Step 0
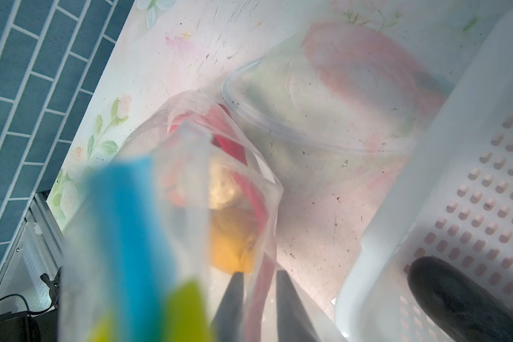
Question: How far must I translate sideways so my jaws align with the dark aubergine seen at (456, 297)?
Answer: right: 14.8 centimetres

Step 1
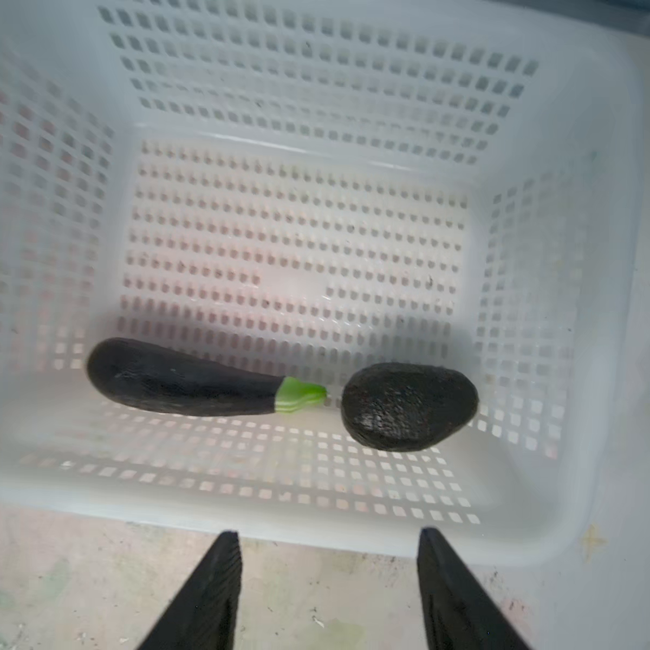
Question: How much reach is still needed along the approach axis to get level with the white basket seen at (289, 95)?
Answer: 22.4 centimetres

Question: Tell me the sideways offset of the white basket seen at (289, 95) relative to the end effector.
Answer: left: 1.9 centimetres

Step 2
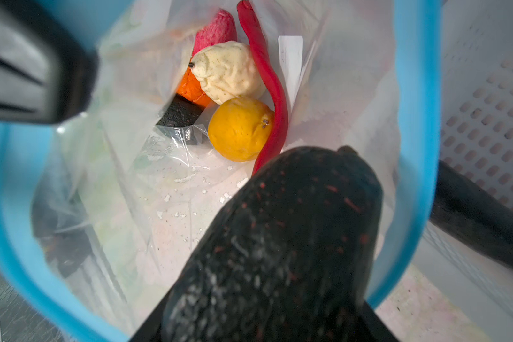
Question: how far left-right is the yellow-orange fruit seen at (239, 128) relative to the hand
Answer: left: 1.4 centimetres

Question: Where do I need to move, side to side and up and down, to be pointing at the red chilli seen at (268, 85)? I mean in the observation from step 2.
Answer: right: 1.5 centimetres, then up: 5.0 centimetres

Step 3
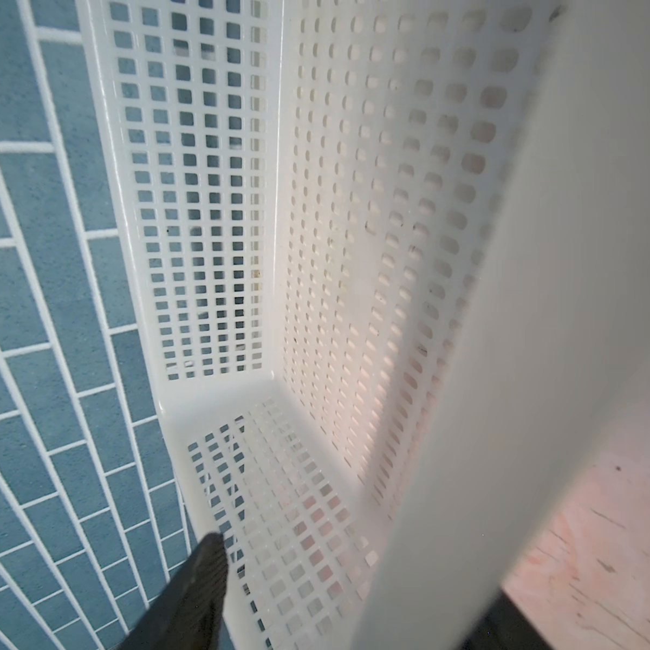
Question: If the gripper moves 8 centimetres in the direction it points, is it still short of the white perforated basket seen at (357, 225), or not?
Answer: yep

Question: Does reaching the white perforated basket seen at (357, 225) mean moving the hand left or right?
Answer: right

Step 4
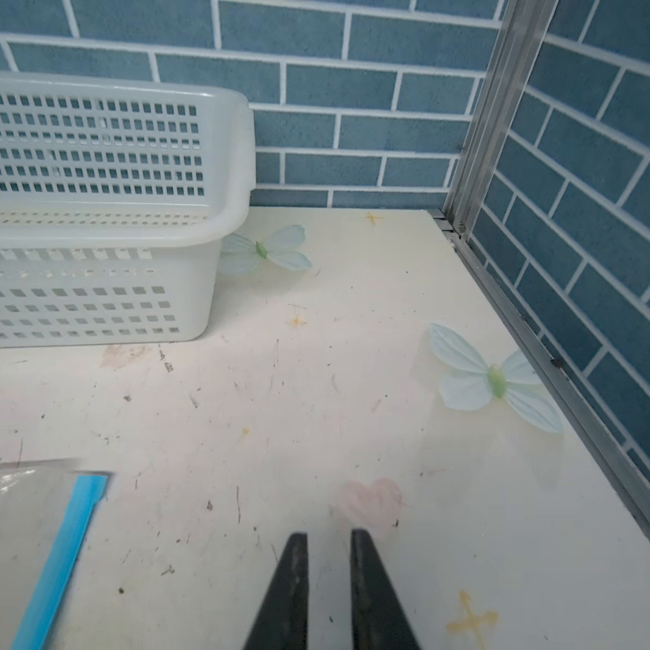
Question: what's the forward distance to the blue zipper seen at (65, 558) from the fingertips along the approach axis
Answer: 5.2 centimetres

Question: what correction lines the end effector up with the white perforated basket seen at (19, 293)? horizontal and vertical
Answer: left: 17.6 centimetres, then up: 1.4 centimetres

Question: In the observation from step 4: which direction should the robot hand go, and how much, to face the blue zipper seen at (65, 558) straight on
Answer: left: 12.2 centimetres, then down: 7.8 centimetres

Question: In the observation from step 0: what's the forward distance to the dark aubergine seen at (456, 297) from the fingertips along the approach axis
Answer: 3.6 centimetres

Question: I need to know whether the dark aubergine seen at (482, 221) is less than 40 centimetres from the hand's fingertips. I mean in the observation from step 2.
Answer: yep

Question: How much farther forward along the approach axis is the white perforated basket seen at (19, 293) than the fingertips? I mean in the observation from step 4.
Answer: 14.2 centimetres

